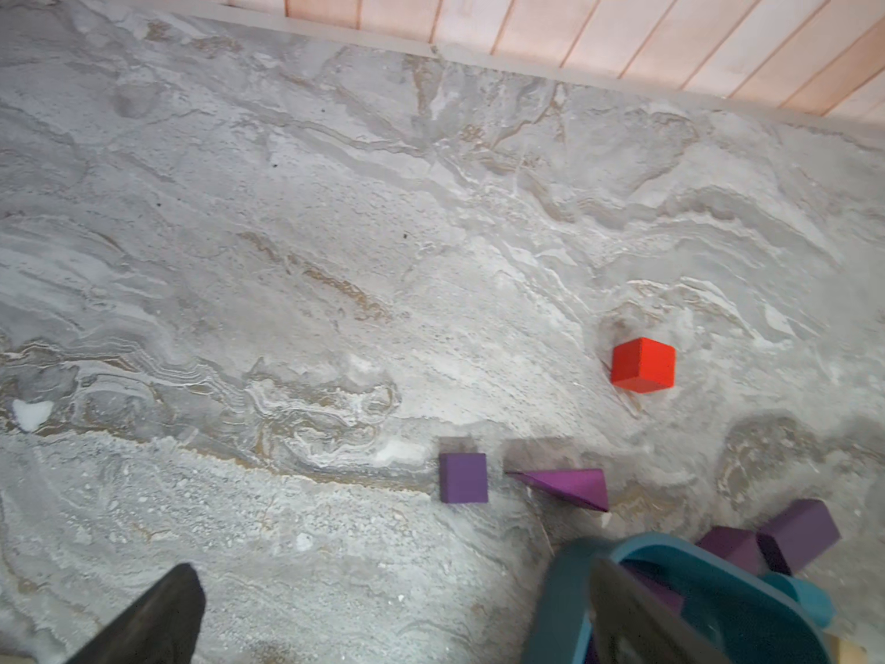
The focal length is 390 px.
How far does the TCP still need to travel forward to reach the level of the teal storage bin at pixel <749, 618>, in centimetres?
8.9cm
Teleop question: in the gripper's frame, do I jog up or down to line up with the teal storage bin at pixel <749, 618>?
down
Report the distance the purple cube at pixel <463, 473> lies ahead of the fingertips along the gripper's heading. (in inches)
5.2in
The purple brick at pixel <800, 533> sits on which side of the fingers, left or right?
right
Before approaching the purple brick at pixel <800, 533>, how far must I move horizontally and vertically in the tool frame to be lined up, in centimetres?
30.5cm to the right; 15.5cm down
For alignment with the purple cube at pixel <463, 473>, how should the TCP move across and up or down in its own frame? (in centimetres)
4.5cm to the right; 9.1cm down
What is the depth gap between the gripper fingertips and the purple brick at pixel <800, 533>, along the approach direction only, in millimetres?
142mm
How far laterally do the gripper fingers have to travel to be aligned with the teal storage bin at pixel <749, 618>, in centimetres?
22.8cm to the right
